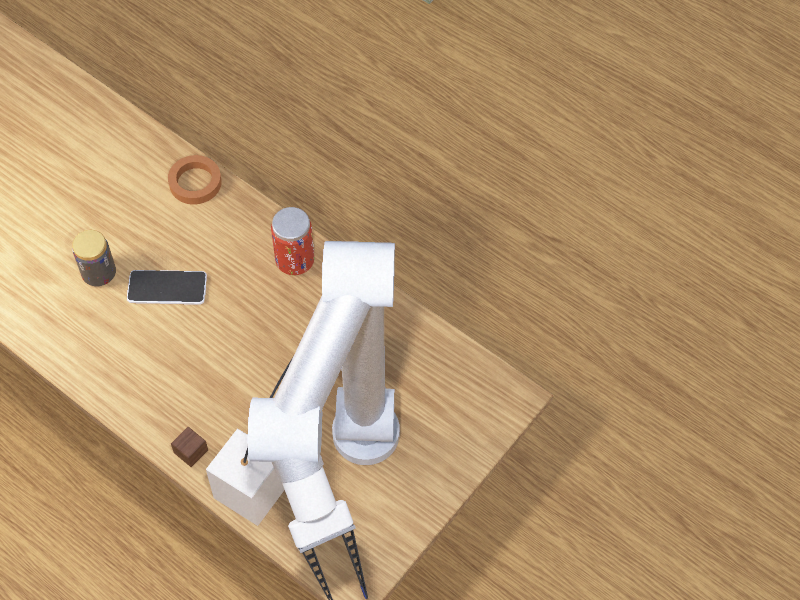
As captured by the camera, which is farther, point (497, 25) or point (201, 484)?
point (497, 25)

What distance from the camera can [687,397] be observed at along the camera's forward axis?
3.613 m

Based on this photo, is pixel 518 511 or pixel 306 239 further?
pixel 518 511

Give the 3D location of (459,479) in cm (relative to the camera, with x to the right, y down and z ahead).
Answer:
(11.3, 34.1, 270.6)

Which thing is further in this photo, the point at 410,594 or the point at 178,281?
the point at 410,594

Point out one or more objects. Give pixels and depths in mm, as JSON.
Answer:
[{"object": "cube", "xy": [189, 446], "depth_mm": 2686}, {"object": "phone", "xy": [167, 287], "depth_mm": 2907}]

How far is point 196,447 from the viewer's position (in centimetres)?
268.5

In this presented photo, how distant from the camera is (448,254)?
3824 mm

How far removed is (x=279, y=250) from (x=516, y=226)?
3.807 feet

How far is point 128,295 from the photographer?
2.897 meters

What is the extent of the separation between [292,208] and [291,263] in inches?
4.59

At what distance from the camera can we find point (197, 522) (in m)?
3.436

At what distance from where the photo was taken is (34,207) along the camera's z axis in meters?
3.014

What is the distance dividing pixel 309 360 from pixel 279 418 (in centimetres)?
10.0

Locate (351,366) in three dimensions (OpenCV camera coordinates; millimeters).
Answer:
(-82, 112, 2403)

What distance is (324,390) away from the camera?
85.58 inches

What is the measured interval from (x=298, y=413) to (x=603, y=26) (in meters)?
2.409

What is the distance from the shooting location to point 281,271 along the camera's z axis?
9.636ft
